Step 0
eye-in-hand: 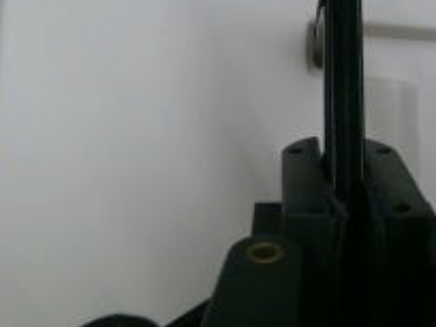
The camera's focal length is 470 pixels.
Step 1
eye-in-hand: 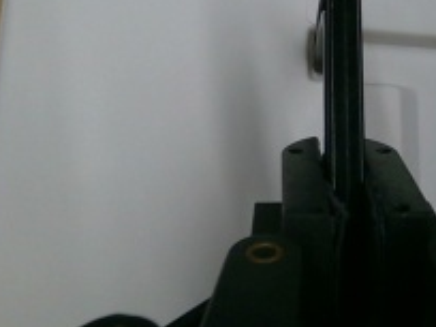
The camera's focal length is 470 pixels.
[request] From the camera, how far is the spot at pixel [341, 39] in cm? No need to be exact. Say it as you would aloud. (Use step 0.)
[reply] Nine centimetres
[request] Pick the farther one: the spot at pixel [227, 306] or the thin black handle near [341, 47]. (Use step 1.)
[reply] The thin black handle near [341, 47]
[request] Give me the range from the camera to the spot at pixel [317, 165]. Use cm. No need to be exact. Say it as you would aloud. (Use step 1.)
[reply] Ten centimetres
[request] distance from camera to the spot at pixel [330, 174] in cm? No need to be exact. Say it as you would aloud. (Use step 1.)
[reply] Nine centimetres
